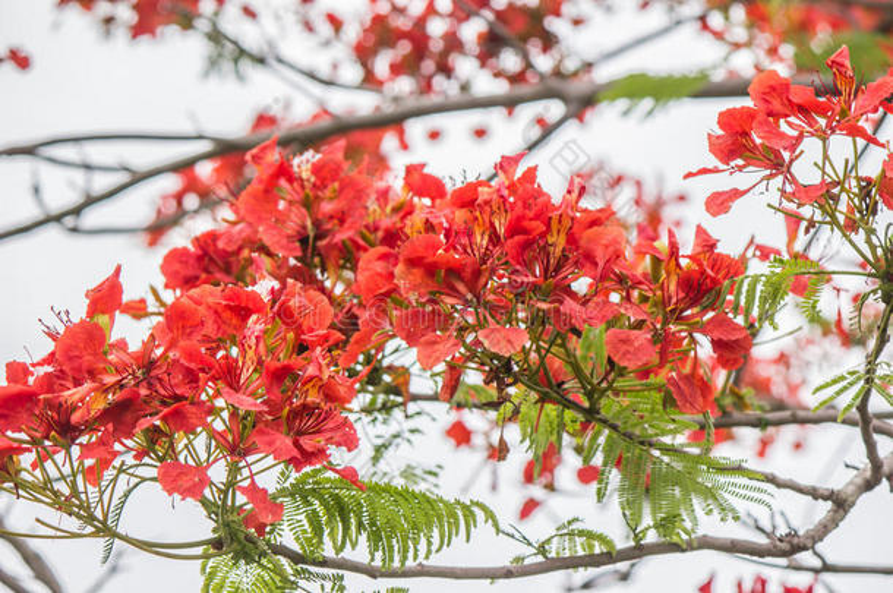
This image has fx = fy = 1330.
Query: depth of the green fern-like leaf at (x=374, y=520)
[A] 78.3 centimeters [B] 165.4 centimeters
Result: [B] 165.4 centimeters
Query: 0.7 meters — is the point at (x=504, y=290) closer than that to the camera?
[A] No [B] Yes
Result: [A] No
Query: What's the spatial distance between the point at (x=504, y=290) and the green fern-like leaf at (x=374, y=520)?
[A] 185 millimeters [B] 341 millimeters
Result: [B] 341 millimeters
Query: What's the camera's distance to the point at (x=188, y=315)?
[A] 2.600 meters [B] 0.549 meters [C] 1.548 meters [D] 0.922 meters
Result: [C] 1.548 meters
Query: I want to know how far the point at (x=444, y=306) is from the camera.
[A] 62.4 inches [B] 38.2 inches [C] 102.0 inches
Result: [A] 62.4 inches
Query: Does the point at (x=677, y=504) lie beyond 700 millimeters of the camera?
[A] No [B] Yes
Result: [B] Yes
